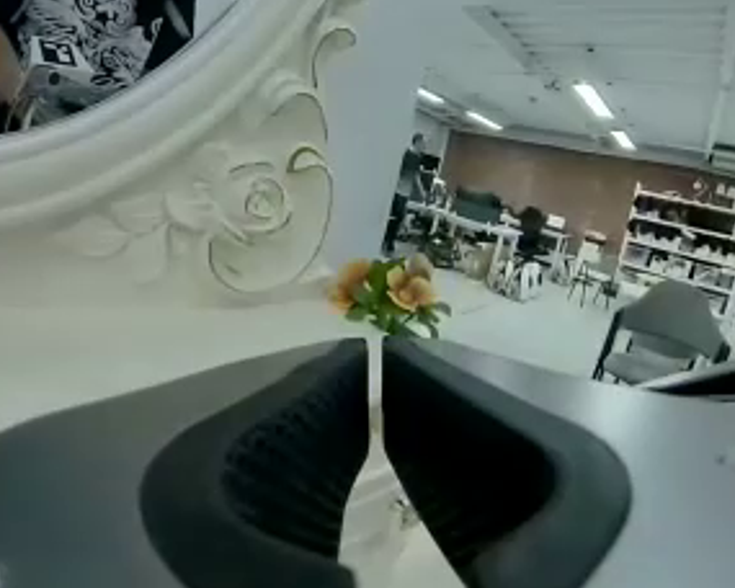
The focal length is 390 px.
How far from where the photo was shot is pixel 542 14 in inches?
98.33

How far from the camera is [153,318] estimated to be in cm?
27.9

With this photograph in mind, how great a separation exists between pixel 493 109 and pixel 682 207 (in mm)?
3231

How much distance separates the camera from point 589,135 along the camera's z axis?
4.311m

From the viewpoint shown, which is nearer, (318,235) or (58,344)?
(58,344)

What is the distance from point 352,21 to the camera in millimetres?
280

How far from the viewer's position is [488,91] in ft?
13.009

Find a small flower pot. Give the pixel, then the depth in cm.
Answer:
(385, 295), 38.5 cm

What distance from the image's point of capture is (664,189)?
4.584 m

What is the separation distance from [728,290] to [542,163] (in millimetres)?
3759

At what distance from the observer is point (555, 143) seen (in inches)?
178.53

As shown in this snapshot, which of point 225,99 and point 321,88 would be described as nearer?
point 225,99

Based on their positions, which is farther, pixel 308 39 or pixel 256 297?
pixel 256 297

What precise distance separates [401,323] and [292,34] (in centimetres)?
28.0

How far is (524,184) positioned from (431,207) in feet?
4.342

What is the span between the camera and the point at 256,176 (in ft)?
0.912

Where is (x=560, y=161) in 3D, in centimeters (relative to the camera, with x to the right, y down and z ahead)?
(263.9, -165.0, 468.7)

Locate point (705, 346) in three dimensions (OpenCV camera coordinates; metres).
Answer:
(1.437, 0.343, 1.447)
